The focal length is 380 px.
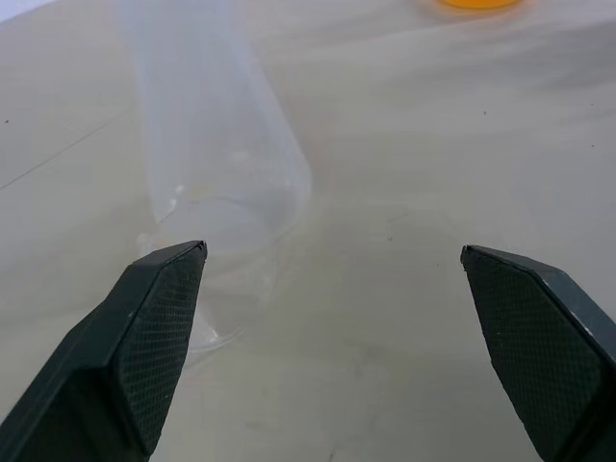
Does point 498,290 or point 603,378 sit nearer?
point 603,378

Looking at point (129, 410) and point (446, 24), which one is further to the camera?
point (446, 24)

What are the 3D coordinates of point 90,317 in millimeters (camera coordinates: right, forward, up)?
(-36, 62, -14)

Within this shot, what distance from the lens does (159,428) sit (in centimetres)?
7.0

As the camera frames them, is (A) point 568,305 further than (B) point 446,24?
No

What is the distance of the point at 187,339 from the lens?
0.09 metres

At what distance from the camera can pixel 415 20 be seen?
0.30 m

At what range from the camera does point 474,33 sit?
281 millimetres

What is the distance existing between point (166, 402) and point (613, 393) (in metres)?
0.08

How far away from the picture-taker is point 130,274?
0.07 meters

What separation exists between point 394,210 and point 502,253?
9.3 centimetres

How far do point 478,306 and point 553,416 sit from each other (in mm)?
32

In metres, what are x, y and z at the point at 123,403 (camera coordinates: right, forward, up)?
(-0.029, 0.058, -0.027)

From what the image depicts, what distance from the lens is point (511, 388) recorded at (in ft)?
0.26

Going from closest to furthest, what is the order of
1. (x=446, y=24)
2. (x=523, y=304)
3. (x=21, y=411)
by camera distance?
1. (x=21, y=411)
2. (x=523, y=304)
3. (x=446, y=24)

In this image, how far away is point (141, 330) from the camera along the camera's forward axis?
0.06 metres

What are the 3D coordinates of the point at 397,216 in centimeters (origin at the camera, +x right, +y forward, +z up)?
(4.2, 17.9, 0.8)

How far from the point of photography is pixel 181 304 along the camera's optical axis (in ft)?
0.27

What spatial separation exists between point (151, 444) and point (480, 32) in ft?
1.07

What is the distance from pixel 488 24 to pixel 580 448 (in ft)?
1.01

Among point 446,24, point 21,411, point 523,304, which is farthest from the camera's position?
point 446,24

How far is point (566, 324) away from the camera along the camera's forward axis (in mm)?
63
